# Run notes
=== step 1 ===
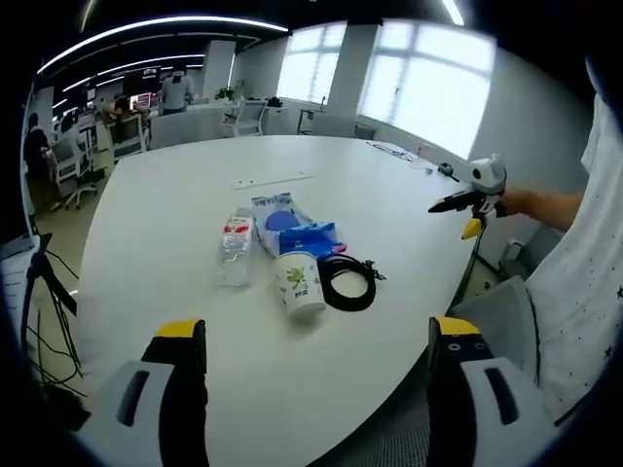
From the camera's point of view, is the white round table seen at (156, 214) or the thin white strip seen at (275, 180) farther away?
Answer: The thin white strip.
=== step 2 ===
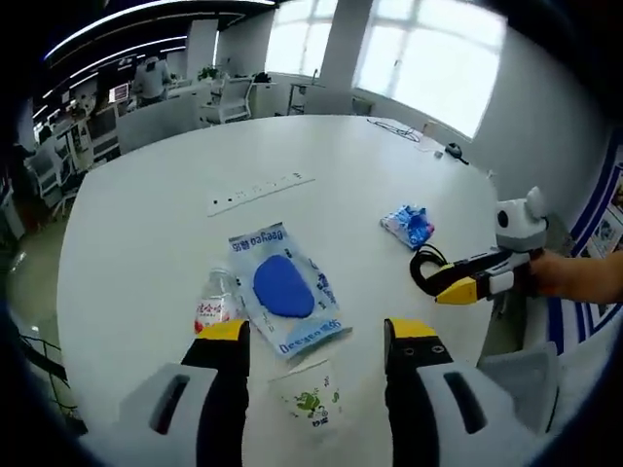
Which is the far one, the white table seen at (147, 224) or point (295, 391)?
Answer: The white table seen at (147, 224).
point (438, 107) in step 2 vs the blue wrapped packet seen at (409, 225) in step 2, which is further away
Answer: Point (438, 107) in step 2.
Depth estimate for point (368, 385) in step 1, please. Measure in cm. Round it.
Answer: Approx. 21 cm.
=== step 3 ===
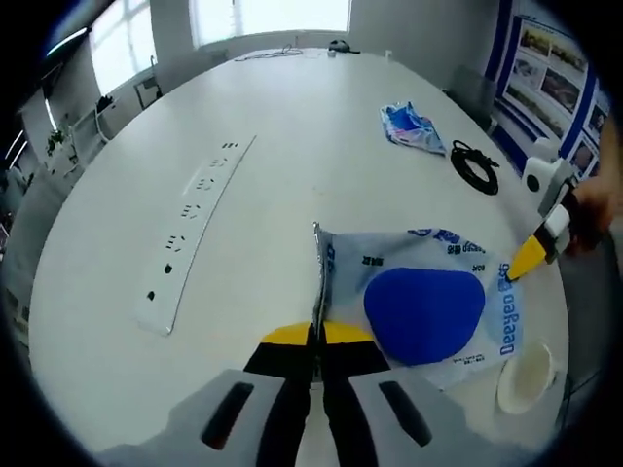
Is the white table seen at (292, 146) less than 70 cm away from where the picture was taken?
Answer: Yes.
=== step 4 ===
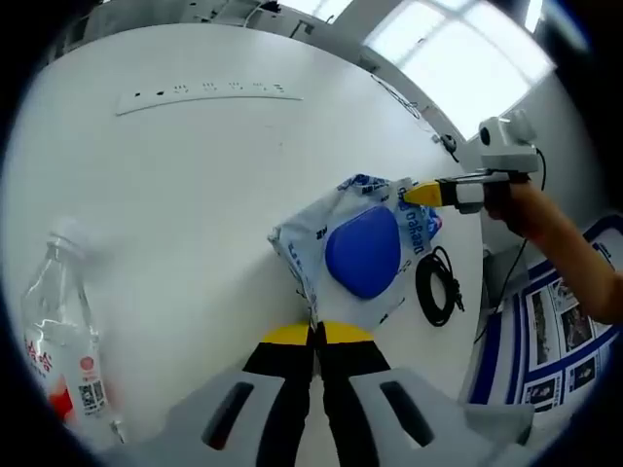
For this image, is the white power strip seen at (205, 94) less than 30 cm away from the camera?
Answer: Yes.
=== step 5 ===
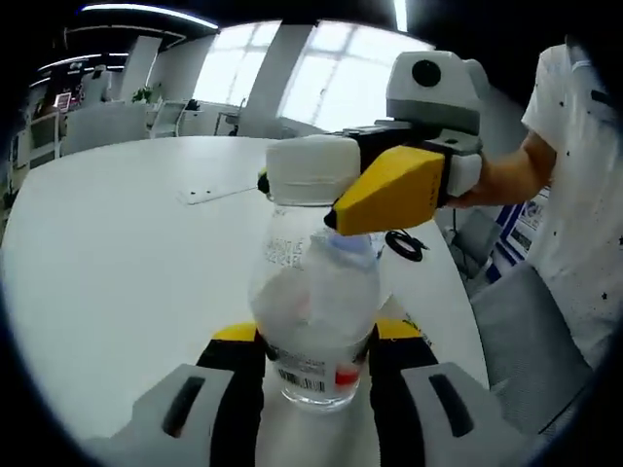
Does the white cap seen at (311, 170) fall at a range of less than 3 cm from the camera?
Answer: No.
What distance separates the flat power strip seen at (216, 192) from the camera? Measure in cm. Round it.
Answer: Approx. 38 cm.
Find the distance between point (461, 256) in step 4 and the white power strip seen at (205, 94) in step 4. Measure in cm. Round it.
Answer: Approx. 56 cm.
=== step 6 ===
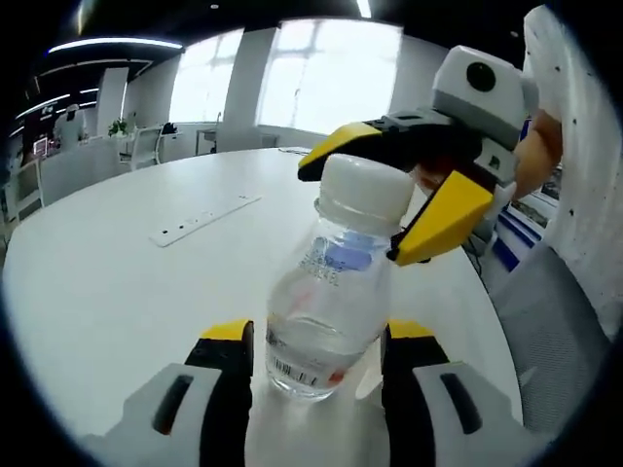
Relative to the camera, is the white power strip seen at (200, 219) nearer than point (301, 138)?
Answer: Yes.
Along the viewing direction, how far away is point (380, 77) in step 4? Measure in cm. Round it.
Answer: Approx. 183 cm.
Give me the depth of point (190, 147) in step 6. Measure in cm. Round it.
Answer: Approx. 270 cm.
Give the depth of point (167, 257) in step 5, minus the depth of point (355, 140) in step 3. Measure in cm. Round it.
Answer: -9 cm.
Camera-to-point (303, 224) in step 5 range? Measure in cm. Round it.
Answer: Approx. 7 cm.
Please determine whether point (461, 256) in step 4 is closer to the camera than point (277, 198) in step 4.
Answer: No.
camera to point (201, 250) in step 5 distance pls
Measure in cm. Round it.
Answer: Approx. 23 cm.
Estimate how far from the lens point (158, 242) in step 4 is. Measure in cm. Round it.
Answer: Approx. 11 cm.
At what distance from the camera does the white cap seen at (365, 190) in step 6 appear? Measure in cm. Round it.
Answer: Approx. 6 cm.
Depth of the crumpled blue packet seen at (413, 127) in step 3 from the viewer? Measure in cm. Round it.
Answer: Approx. 28 cm.
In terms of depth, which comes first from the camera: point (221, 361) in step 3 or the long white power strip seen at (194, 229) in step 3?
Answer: Point (221, 361) in step 3.
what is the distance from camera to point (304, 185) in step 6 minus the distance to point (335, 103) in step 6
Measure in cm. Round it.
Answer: Approx. -151 cm.
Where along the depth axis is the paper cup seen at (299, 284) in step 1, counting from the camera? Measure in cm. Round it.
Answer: Approx. 26 cm.
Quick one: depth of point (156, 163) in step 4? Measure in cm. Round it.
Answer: Approx. 13 cm.
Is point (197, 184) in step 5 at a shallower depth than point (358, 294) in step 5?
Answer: No.
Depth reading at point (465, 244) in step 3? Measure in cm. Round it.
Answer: Approx. 17 cm.
